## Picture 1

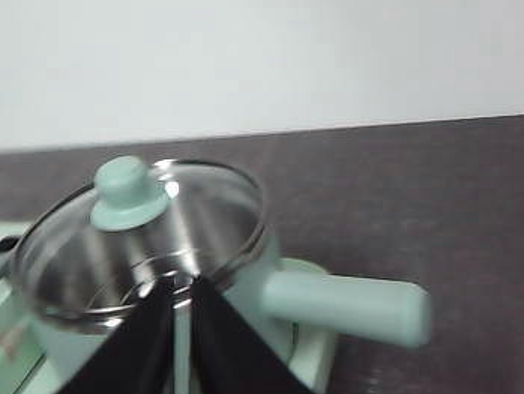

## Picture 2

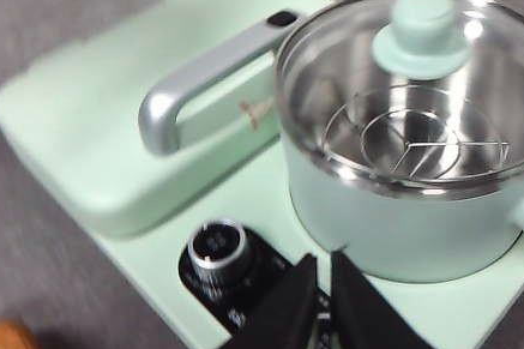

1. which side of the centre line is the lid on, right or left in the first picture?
left
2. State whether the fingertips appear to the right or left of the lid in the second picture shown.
left
